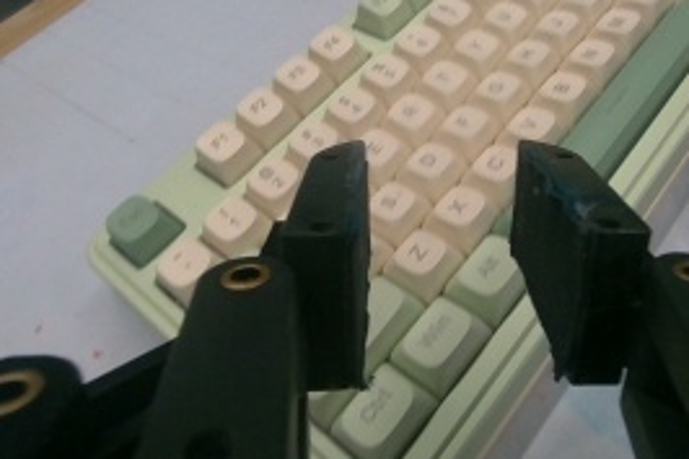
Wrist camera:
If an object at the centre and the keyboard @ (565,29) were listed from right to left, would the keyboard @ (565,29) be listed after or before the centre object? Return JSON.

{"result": "before"}

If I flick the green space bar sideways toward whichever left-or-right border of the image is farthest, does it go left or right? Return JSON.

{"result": "left"}

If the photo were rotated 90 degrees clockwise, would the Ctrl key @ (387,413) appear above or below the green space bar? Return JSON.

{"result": "above"}

